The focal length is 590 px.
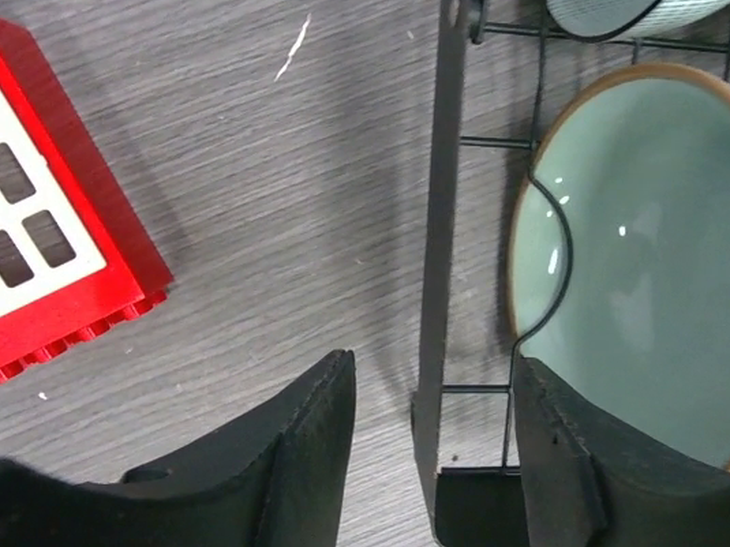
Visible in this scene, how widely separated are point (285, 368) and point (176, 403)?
0.044m

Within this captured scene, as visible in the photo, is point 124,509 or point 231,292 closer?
point 124,509

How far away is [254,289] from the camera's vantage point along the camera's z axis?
0.230 meters

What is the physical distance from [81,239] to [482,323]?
0.143 meters

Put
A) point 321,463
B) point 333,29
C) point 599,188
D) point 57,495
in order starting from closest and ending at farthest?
point 57,495 → point 321,463 → point 599,188 → point 333,29

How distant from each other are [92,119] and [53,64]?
0.068 feet

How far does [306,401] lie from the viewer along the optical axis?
106 mm

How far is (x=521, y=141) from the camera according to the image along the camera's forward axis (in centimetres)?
21.6

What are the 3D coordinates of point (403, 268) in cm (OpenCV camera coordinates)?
(1.5, -0.2, 22.9)

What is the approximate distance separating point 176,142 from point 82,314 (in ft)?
0.221

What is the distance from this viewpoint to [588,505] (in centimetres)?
6.6

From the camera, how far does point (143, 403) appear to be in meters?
0.237

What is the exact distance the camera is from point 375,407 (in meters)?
0.239

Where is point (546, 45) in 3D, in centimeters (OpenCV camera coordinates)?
(6.8, -8.5, 21.5)

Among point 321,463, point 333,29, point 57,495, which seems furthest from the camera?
point 333,29

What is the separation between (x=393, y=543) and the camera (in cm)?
25.0

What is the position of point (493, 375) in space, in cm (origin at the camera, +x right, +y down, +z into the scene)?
(5.3, 4.2, 23.7)

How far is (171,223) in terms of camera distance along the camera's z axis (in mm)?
225

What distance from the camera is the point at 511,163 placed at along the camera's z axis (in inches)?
8.75

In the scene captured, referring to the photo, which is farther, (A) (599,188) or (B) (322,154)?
(B) (322,154)

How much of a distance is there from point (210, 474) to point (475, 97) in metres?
0.180

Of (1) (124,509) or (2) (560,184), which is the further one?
(2) (560,184)

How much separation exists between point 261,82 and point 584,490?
0.187 meters
